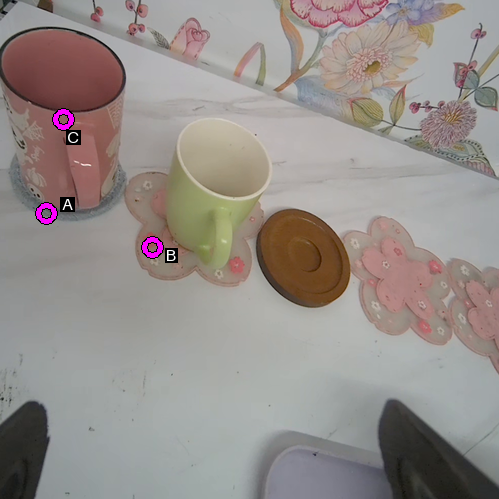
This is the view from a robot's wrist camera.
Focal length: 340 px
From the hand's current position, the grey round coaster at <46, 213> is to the left.
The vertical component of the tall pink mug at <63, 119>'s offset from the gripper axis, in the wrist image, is 4.4 cm up.
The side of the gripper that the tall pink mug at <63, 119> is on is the left.
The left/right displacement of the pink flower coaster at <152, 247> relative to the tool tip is 5.6 cm to the left.
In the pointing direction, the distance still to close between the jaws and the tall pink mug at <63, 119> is 17.8 cm.
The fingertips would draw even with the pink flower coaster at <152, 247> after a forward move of 23.4 cm.
